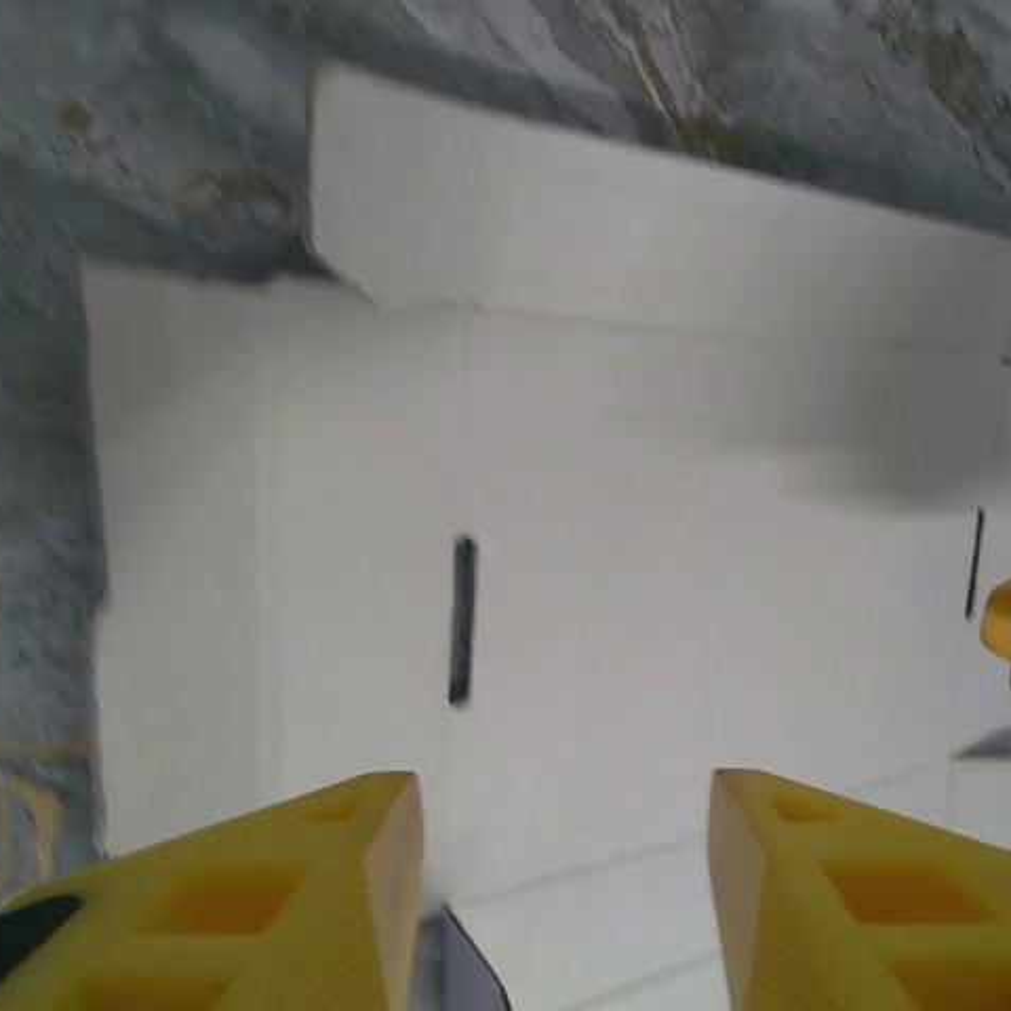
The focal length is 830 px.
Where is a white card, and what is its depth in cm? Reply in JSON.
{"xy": [710, 548], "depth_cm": 23.2}
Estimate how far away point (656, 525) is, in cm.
22.2
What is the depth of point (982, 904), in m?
0.063
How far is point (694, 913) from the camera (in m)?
0.239
